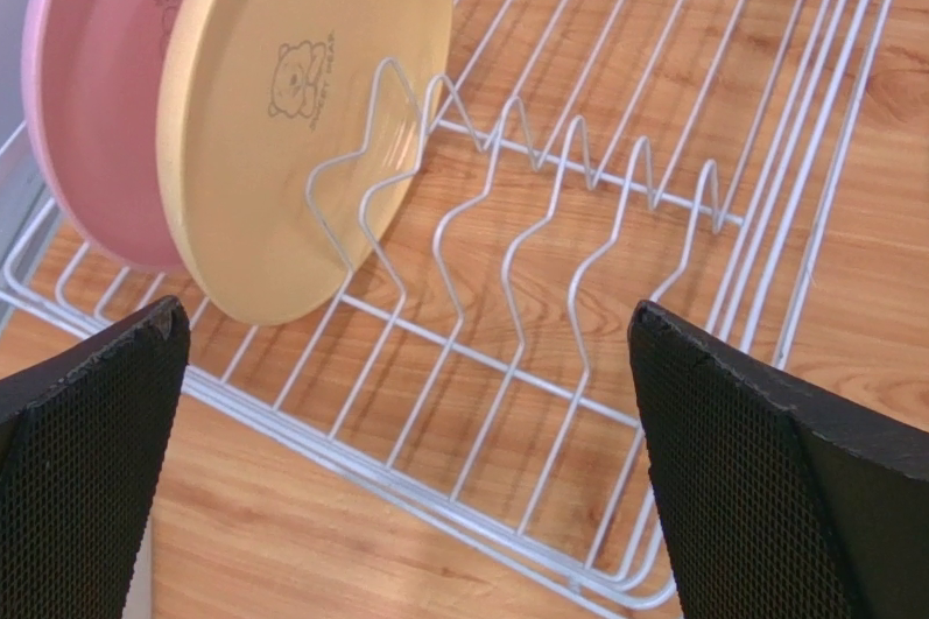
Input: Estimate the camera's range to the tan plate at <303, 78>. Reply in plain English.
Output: From the lens, the tan plate at <303, 78> is about 315 mm away.
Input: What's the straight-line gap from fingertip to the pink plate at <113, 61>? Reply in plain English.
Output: Straight-line range from the fingertips to the pink plate at <113, 61>: 205 mm.
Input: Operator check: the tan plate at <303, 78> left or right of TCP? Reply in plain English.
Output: The lateral correction needed for the tan plate at <303, 78> is to the left.
